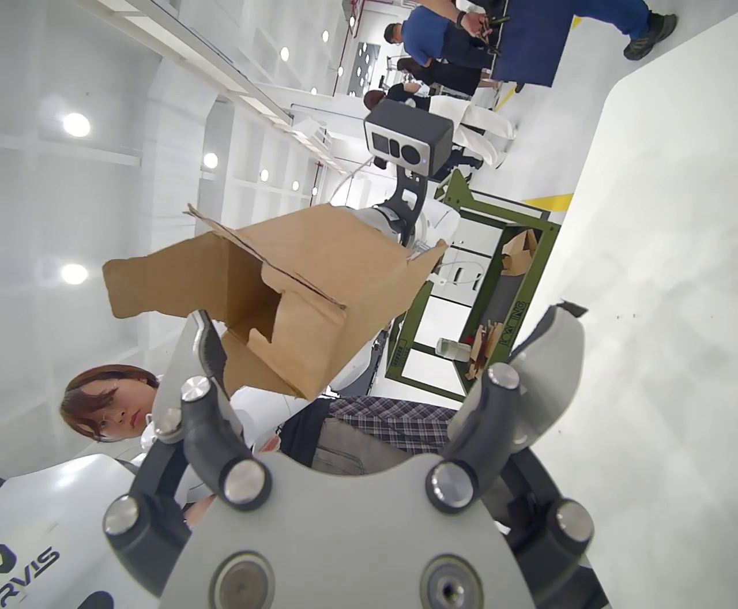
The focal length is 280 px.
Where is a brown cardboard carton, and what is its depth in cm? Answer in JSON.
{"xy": [301, 288], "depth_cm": 14.0}
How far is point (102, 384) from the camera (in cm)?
63.6
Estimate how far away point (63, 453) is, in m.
3.062
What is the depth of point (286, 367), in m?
0.170
